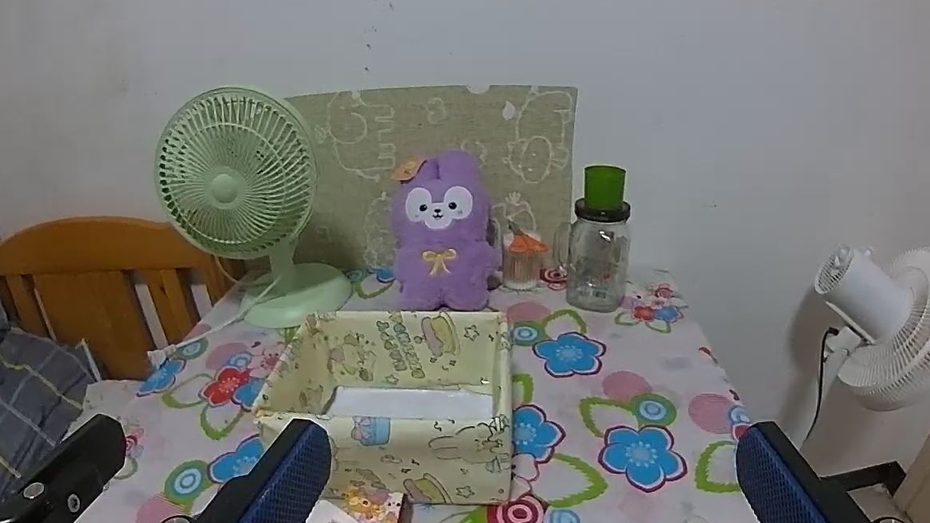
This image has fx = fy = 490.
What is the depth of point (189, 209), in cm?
48.4
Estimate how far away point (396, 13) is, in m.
0.604
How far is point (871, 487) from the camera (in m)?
1.146
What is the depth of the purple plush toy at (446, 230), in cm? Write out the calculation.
Physical size ≈ 12.8 cm
Edge pixels: (394, 233), (486, 229)
Size in pixels = √((486 − 394)² + (233 − 229)²) = 92 px
Distance from the camera = focal length × physical size / size in pixels = 490 × 12.8 / 92 = 68.2 cm
